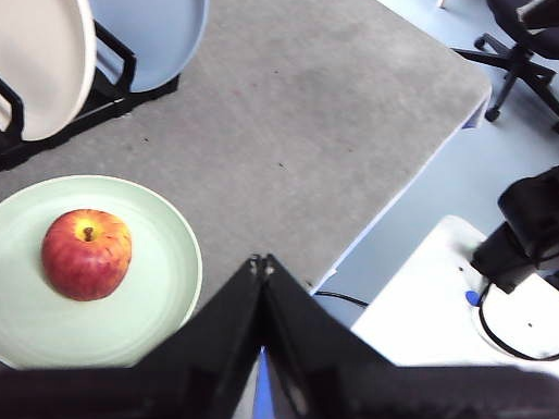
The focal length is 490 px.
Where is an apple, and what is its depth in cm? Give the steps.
Position in the image: (87, 244)
Edges: (86, 209), (86, 300)
Size in pixels = 300 − 209 = 91 px
Actual size ≈ 8.0 cm
Distance from the camera = focal length × actual size / size in pixels = 490 × 8.0 / 91 = 43.1 cm
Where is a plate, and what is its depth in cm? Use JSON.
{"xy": [32, 328], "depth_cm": 41.0}
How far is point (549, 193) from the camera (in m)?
0.490
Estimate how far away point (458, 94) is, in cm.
82.1
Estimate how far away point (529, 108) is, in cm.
235.5
